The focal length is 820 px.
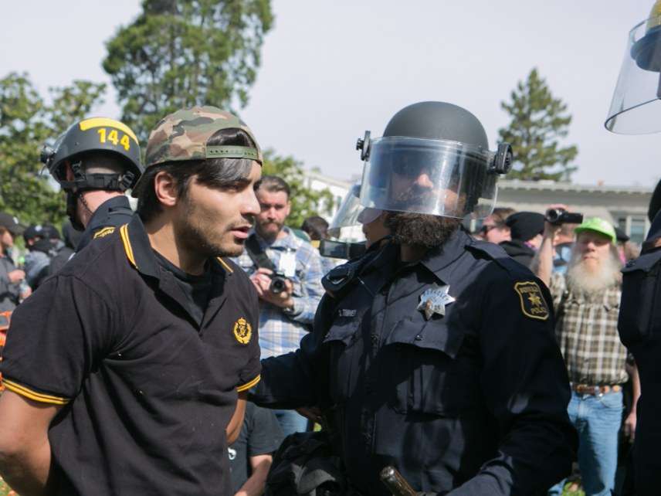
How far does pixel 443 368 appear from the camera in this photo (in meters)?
2.46

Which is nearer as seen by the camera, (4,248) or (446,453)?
(446,453)

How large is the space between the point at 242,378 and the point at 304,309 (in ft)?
9.30

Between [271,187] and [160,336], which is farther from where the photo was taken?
[271,187]

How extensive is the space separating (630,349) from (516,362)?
1.50 ft

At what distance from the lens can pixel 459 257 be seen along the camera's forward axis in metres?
2.71

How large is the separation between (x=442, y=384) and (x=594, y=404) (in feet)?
11.4

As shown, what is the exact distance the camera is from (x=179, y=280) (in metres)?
2.38

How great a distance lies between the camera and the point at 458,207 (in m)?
2.88

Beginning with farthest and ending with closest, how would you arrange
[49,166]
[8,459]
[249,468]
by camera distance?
[249,468]
[49,166]
[8,459]

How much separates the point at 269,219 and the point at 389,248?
9.52ft

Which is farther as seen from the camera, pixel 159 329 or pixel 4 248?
pixel 4 248

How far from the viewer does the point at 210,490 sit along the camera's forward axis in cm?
231

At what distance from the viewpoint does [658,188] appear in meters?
2.90

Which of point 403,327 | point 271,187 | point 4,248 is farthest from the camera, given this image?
point 4,248

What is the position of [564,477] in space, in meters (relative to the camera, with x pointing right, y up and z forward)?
(0.70, -0.68, 2.45)

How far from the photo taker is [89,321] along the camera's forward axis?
81.9 inches

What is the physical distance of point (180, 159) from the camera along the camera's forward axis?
2363 millimetres

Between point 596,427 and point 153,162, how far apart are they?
4117 mm

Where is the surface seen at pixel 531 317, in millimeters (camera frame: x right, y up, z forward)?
(587, -202, 2393)

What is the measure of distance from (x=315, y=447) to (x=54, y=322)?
1105 mm

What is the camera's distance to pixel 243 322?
2.55 meters

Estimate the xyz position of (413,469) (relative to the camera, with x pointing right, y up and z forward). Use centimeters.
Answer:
(25, -66, 246)
